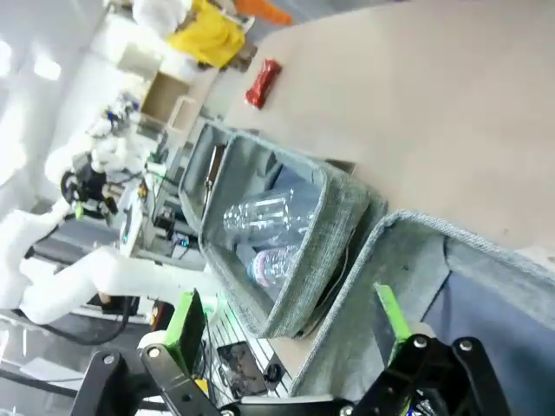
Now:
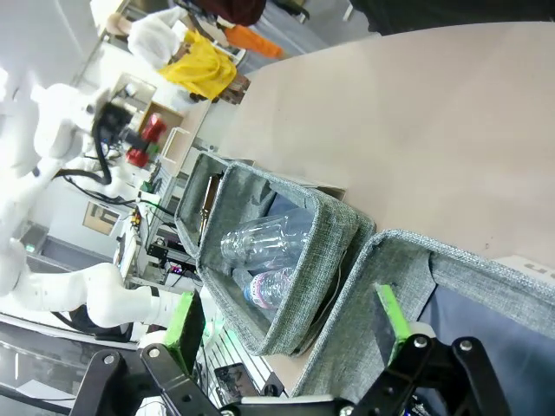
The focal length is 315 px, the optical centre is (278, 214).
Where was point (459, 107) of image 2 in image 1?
[478, 81]
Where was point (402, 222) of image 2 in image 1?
[417, 200]
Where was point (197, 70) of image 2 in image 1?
[204, 38]
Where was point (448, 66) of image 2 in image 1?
[467, 36]
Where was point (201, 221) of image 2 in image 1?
[205, 193]
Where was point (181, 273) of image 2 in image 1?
[188, 245]
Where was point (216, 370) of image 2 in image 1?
[219, 348]
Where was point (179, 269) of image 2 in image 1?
[186, 242]
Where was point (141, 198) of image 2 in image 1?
[148, 169]
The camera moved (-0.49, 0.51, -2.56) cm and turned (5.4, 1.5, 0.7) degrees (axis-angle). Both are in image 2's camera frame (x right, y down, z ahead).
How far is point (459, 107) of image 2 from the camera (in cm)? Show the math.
In image 1: (478, 81)
Lens distortion: too large to triangulate
Estimated depth ≈ 33.1 cm
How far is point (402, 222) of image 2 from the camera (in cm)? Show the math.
In image 1: (417, 200)
Lens distortion: too large to triangulate
Estimated depth ≈ 35.7 cm
